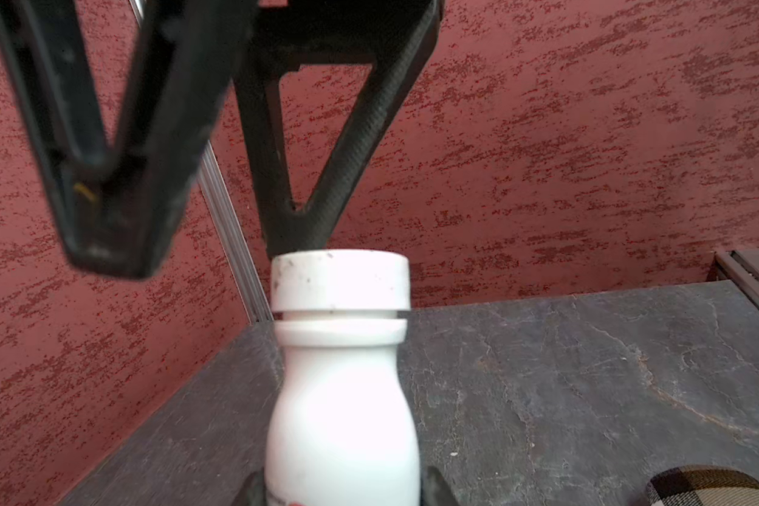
Judging from the image, the lid is about 29 millimeters long.
The white bottle sits 77 millimeters from the camera.
A string stretched from the white bottle at (340,445) to the lid at (328,280) would measure 29 millimeters.
